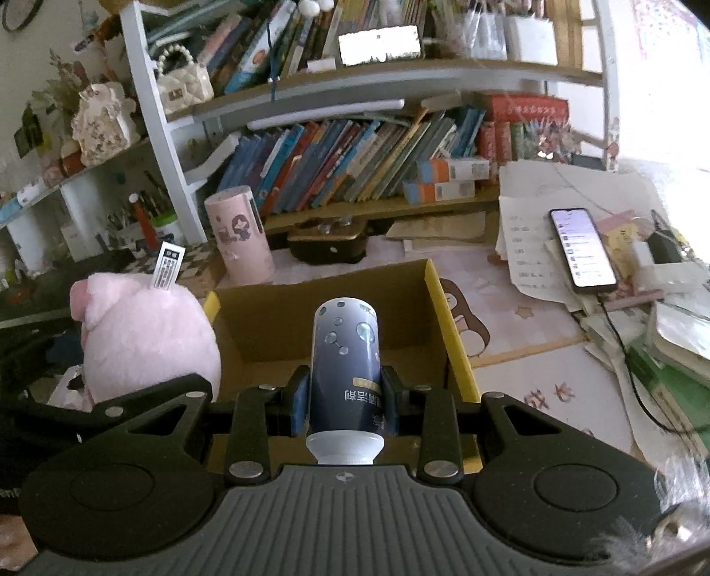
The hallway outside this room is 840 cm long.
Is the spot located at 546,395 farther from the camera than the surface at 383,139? no
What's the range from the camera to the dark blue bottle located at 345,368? Depth: 0.126 meters.
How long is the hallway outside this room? The hallway outside this room is 840 cm long.
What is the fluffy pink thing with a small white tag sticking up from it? It looks like a pink plush toy.
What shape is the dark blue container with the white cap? A rounded cylinder
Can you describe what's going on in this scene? A black gripper is holding a dark blue bottle upside down in front of an open box on a cluttered desk. A pink plush toy sits to the left, and a phone lies on loose papers to the right. Behind them, shelves are filled with books and small items.
